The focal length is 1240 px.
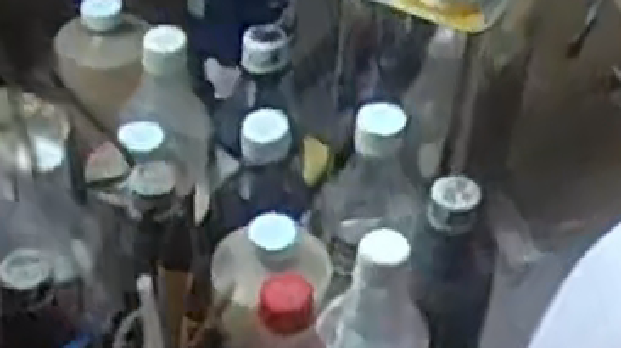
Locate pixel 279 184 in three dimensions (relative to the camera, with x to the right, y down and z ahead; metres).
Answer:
(-0.020, 0.007, 0.813)

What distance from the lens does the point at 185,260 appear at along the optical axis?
2.430ft

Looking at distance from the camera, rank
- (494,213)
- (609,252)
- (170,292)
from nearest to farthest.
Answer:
(609,252), (170,292), (494,213)

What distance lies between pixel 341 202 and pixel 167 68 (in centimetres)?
15.1

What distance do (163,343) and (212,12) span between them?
31.9 centimetres

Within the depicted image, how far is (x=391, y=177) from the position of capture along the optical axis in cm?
84.6

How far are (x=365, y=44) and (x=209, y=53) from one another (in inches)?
4.93

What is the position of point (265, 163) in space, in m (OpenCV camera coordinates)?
(-0.029, -0.007, 0.796)

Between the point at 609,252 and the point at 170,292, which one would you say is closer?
the point at 609,252

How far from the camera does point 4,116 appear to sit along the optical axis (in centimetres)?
95.9

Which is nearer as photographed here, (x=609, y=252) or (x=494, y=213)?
(x=609, y=252)

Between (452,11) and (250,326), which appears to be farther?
(452,11)

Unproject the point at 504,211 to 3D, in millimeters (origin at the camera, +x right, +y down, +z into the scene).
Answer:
(152, 29, 979)

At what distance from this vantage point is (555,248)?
96.0 centimetres

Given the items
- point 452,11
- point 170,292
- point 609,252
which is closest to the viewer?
point 609,252

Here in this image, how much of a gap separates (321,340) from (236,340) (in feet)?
0.163

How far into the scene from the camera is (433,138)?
35.99 inches

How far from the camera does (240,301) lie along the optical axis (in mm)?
737

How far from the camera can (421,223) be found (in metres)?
0.754

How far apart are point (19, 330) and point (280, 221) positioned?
168 millimetres

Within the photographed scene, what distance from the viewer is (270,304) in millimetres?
669

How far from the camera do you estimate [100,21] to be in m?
0.915

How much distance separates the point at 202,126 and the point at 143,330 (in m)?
0.218
